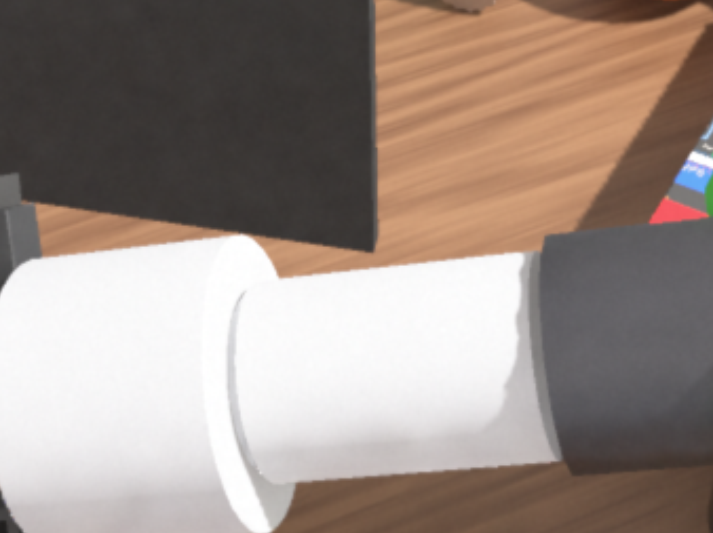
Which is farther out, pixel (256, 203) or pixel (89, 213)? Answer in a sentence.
Pixel (89, 213), it's more distant.
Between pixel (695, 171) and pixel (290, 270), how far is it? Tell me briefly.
0.17 m
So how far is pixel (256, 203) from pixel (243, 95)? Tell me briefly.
Close to 0.05 m.
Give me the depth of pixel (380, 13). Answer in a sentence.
It's roughly 0.84 m from the lens.
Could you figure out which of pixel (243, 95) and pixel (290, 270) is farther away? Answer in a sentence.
Pixel (290, 270) is farther.
